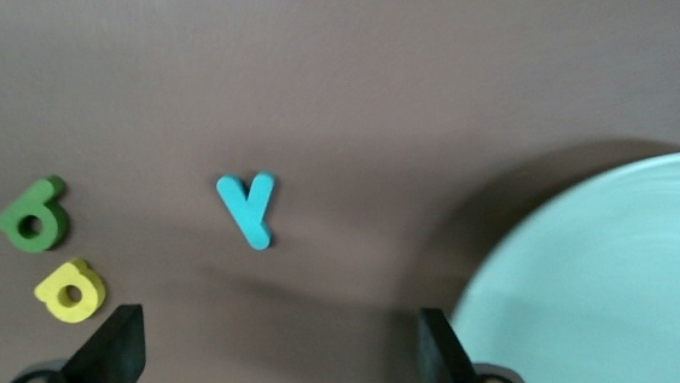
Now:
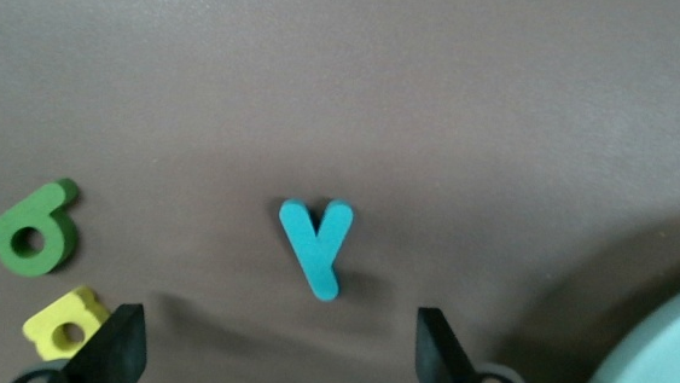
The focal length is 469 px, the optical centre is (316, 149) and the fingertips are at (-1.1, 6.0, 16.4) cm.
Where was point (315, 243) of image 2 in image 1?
[247, 206]
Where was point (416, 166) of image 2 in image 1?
[321, 139]
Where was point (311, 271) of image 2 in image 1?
[246, 228]
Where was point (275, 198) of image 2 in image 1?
[215, 175]
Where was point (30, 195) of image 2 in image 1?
[27, 190]
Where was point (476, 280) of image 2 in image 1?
[378, 225]
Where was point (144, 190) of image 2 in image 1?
[114, 178]
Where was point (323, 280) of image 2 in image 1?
[256, 235]
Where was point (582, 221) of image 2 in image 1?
[458, 172]
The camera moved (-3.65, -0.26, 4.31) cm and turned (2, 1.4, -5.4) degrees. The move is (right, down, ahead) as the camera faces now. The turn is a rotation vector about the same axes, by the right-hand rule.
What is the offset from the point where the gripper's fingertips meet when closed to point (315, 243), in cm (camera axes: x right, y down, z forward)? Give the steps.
Same point in image 1: (247, 206)
Lens distortion: small
Without the rotation = (247, 206) rotated by (-2, -1.4, 5.4) degrees = (229, 216)
Disparity in x = 229 - 315 = -86 px
Pixels from centre = 229 - 316 = -87 px
Depth = (focal length * move right - pixels from centre * move ahead) / disparity = (469 * (-3.65) - (-87) * 4.31) / (-86) = (-1711.85 - (-374.97)) / (-86) = -1336.88 / (-86) = 15.5 cm
Right of the camera = (x - centre x) * depth / focal length = (315 - 316) * 15.5 / 469 = 0.0 cm
Down from the camera = (y - centre y) * depth / focal length = (243 - 149) * 15.5 / 469 = 3.1 cm
From the fingertips = (right, down, depth) - fingertips = (0.0, 3.1, 15.5) - (-1.1, 6.0, 16.4) = (1.1, -2.9, -0.9) cm
Between the fingers? no
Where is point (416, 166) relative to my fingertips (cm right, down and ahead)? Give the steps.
Same point in image 1: (321, 139)
Lens distortion: small
Without the rotation = (321, 139) rotated by (-2, -1.4, 5.4) degrees = (310, 155)
Disparity in x = 310 - 416 = -106 px
Pixels from centre = 310 - 316 = -6 px
Depth = (focal length * move right - pixels from centre * move ahead) / disparity = (469 * (-3.65) - (-6) * 4.31) / (-106) = (-1711.85 - (-25.86)) / (-106) = -1685.99 / (-106) = 15.9 cm
Right of the camera = (x - centre x) * depth / focal length = (416 - 316) * 15.9 / 469 = 3.4 cm
Down from the camera = (y - centre y) * depth / focal length = (166 - 149) * 15.9 / 469 = 0.6 cm
From the fingertips = (right, down, depth) - fingertips = (3.4, 0.6, 15.9) - (-1.1, 6.0, 16.4) = (4.5, -5.4, -0.5) cm
Between the fingers? no
